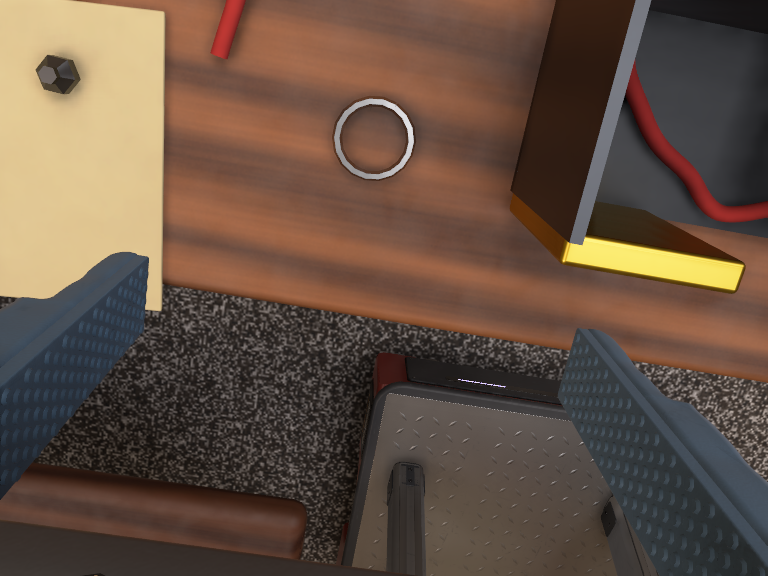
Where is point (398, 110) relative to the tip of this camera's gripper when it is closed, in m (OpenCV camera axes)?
(0.015, -0.116, 0.190)

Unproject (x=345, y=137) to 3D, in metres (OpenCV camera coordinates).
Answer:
(-0.023, -0.090, 0.408)

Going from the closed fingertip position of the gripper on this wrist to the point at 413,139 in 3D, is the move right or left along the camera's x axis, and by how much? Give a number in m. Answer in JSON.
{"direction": "right", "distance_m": 0.024}

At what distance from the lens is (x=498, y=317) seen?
0.447 meters

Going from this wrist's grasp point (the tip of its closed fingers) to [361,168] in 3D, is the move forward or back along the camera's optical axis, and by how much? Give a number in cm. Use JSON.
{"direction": "forward", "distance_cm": 20.2}

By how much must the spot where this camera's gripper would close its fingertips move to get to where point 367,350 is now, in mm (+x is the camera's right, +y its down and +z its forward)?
(-25, 106, 1090)

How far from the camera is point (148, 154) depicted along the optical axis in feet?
1.332

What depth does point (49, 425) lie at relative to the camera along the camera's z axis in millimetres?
142

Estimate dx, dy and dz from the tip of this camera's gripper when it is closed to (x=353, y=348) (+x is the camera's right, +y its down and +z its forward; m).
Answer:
(-0.051, 0.102, 1.088)

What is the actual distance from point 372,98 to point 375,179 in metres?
0.047

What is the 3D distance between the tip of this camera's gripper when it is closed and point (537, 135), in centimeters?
21.7

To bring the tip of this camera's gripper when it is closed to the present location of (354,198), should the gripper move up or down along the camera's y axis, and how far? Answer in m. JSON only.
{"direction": "up", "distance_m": 0.067}

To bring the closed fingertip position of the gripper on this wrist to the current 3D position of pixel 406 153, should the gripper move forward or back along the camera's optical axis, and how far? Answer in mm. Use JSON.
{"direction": "forward", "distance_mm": 198}

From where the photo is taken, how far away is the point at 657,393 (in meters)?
0.168

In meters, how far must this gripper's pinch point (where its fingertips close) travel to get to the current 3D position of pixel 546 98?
0.223

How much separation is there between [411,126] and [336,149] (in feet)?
0.152

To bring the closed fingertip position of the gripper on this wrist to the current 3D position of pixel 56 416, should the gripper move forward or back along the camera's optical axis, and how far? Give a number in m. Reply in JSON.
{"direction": "back", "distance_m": 0.063}

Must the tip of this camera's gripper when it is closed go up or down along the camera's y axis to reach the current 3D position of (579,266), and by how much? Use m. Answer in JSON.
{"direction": "up", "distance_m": 0.022}

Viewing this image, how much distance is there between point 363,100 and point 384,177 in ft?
0.152

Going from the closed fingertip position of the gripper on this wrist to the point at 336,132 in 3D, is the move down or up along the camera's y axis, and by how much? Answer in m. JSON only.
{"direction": "up", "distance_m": 0.104}
